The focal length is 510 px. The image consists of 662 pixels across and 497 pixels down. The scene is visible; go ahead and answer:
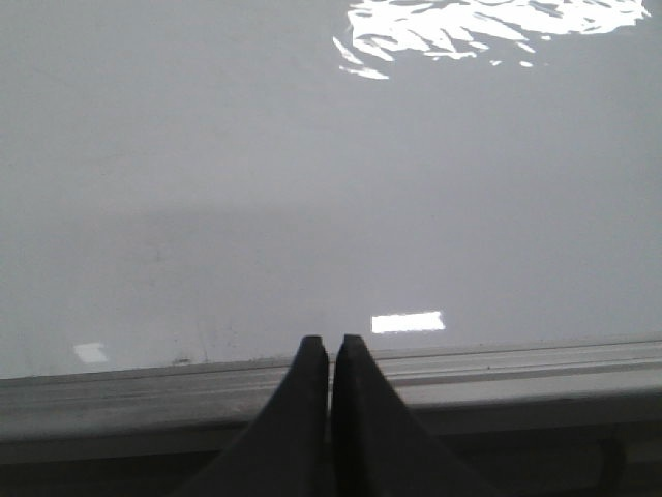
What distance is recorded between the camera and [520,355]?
16.2cm

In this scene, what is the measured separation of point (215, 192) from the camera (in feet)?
0.57

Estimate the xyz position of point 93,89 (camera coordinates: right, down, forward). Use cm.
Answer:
(-8.2, -4.8, 17.7)

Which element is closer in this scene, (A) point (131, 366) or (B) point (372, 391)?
(B) point (372, 391)

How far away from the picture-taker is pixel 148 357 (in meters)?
0.17

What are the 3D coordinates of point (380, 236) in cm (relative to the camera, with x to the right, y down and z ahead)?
(1.6, 0.3, 16.9)

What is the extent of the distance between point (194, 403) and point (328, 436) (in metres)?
0.07

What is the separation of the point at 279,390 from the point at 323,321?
7.9 cm

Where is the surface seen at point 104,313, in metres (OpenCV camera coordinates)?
(-0.074, 0.028, 0.169)

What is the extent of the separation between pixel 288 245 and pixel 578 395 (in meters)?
0.10

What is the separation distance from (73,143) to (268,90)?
2.70 inches

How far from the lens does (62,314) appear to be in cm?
16.9

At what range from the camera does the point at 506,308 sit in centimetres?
16.4

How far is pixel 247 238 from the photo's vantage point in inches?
6.69

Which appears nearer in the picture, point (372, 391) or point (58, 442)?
point (372, 391)

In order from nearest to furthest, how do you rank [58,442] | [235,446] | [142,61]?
[235,446]
[58,442]
[142,61]

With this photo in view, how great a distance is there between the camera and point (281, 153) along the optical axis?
17.4 centimetres

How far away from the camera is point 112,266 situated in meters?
0.17

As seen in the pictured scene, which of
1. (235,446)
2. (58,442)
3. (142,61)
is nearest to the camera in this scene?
(235,446)

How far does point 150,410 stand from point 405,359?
8.3 cm

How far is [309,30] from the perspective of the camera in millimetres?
182

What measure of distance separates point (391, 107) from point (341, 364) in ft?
0.36

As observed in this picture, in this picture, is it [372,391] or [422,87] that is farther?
[422,87]
